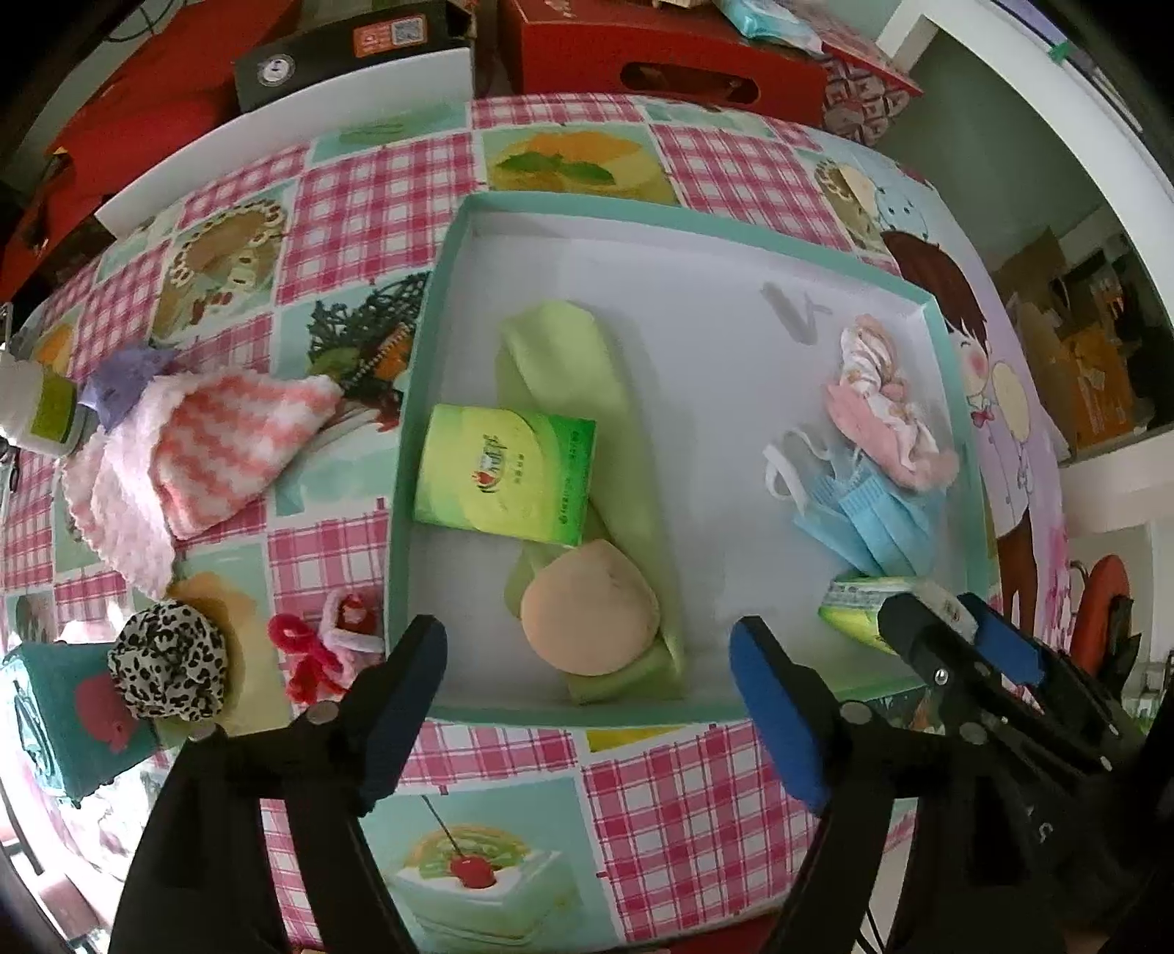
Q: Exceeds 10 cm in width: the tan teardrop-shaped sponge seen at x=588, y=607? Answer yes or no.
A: no
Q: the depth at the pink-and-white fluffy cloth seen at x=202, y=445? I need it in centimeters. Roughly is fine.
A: approximately 15 cm
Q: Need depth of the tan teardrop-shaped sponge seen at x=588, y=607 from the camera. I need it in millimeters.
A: approximately 162 mm
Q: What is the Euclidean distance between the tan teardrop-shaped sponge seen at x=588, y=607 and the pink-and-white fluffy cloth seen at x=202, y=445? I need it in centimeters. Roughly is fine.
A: approximately 19 cm
